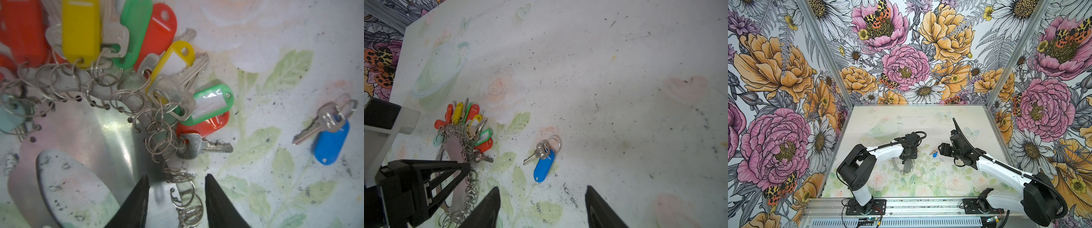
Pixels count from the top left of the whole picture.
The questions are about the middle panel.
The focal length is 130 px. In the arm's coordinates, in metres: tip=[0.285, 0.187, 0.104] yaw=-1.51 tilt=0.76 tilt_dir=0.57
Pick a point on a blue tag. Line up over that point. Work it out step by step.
Blue tag: pixel (544, 166)
Going straight down, the gripper lands at: (569, 170)
Gap right in the image ≈ -0.036 m
Gap up in the image ≈ 0.005 m
Image right, in the arm's axes = (cos(yaw), sin(yaw)) = (cos(-1.51), sin(-1.51)) = (0.061, -0.998)
Image up, in the arm's axes = (-sin(yaw), cos(yaw)) = (0.998, 0.061)
Move = gap right × image right + gap up × image up = -0.036 × (0.061, -0.998) + 0.005 × (0.998, 0.061) = (0.003, 0.036) m
Target = tip + move = (0.285, 0.187) + (0.003, 0.036) = (0.288, 0.223) m
Length of the move = √(0.003² + 0.036²) = 0.036 m
Lined up before moving (within 0.02 m)? 0.036 ≥ 0.02, so no
